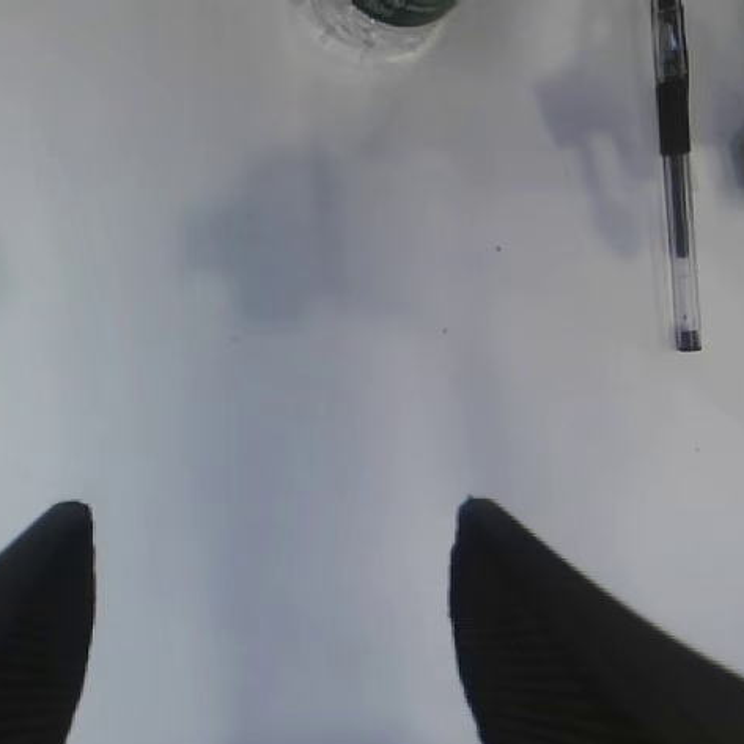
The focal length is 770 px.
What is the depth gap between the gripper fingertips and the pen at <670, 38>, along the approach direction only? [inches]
Roughly 9.8 in.

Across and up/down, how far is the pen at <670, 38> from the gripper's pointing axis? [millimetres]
It's 167 mm right and 78 mm up in the gripper's frame.

